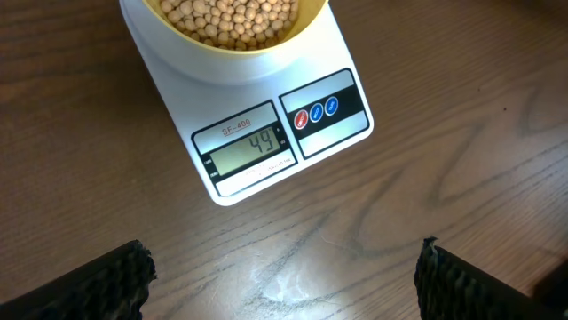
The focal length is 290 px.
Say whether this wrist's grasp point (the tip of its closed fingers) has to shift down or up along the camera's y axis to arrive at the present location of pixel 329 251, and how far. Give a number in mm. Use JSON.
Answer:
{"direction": "down", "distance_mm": 47}

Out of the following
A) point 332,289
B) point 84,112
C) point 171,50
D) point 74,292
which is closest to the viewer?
point 74,292

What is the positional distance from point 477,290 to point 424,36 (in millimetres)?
280

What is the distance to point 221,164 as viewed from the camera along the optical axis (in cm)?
21.7

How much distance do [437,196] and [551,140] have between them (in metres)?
0.17

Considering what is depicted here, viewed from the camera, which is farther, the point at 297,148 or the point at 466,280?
the point at 297,148

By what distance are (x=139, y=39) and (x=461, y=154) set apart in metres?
0.31

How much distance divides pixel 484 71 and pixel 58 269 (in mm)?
424

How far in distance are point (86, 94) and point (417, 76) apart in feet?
0.95

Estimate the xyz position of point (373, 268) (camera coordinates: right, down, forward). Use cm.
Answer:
(8.0, 10.0, 26.7)

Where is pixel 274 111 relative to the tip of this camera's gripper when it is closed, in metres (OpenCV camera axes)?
(-0.008, -0.072, 0.130)

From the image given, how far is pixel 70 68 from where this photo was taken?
8.29 inches

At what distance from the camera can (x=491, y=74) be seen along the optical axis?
1.002 feet

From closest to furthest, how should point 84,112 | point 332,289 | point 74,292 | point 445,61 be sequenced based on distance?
1. point 74,292
2. point 84,112
3. point 332,289
4. point 445,61

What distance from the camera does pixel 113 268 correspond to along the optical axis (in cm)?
7.9

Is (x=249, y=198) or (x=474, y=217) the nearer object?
(x=249, y=198)

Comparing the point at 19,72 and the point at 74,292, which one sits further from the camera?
the point at 19,72

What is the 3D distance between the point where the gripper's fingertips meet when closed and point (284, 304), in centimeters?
17.5

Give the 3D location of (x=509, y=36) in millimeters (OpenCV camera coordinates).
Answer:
(245, -137, 313)

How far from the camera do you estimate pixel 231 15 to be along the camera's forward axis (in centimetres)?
18.5

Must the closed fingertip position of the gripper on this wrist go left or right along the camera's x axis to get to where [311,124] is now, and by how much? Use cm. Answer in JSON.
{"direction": "right", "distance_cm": 2.1}

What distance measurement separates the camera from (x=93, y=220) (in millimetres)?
212

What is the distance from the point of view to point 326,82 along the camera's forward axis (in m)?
0.23

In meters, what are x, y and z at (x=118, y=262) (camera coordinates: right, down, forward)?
(-0.048, 0.029, 0.082)

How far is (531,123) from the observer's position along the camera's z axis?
31.8cm

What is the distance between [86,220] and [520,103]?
17.02 inches

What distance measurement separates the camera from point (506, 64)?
0.31m
